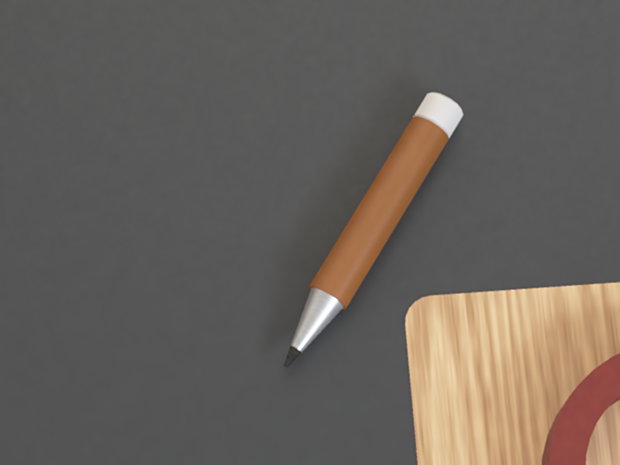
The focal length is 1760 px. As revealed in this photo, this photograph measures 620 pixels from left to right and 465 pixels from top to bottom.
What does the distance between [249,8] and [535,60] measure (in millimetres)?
124

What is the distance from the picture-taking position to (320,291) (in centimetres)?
70.4

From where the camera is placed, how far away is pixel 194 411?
70.6 centimetres

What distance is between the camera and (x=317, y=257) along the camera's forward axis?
724 mm

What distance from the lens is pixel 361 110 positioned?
2.434 ft

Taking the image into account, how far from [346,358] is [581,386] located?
0.10 metres

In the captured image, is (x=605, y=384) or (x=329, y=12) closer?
(x=605, y=384)

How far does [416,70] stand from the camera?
747 mm

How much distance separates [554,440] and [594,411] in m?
0.02

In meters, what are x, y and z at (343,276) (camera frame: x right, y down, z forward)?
(0.014, 0.018, 0.704)

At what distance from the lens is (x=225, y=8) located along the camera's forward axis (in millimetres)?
754

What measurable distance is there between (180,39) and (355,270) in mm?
130

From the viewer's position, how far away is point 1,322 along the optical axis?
0.72m

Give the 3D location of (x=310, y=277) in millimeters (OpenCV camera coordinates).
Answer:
(0, 19, 722)

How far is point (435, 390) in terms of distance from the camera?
70.9cm

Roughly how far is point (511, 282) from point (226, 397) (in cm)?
12.6

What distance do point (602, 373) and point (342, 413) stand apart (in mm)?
104

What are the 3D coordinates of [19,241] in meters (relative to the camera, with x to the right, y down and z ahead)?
(-0.120, 0.004, 0.725)

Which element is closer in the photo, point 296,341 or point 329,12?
point 296,341

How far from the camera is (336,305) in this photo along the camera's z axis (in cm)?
70.5

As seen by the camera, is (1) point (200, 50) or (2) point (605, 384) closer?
(2) point (605, 384)
